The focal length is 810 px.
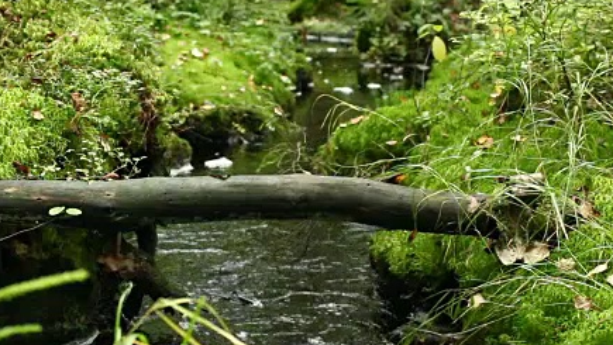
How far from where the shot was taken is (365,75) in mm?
13182

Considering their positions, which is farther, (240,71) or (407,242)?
(240,71)

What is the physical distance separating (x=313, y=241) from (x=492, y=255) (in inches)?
75.6

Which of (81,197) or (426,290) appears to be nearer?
(81,197)

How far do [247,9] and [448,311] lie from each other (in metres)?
8.90

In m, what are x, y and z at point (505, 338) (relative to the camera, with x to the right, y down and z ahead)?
(1.05, 0.88, 4.34)

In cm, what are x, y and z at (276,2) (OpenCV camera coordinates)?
(-60, -346, 1635)

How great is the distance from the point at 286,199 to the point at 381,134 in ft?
9.55

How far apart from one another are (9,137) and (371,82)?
330 inches

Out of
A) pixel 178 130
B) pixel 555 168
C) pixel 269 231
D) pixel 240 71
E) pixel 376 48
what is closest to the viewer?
pixel 555 168

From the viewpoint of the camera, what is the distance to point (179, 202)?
4209 millimetres

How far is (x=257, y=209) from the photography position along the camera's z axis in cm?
429

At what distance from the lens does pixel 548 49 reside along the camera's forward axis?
213 inches

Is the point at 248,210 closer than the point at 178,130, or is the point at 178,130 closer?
the point at 248,210

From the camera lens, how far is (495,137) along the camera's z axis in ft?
19.6

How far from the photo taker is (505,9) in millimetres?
6021

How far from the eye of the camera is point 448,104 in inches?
269

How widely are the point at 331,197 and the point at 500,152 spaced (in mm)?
1694

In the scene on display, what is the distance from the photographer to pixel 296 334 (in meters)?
4.96

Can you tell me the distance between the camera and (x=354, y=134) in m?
7.14

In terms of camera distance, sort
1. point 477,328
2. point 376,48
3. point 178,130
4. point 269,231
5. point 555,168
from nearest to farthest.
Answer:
point 477,328
point 555,168
point 269,231
point 178,130
point 376,48

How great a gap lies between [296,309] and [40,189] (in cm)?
193

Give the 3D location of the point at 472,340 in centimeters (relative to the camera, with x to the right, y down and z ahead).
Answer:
(96, 97, 472)
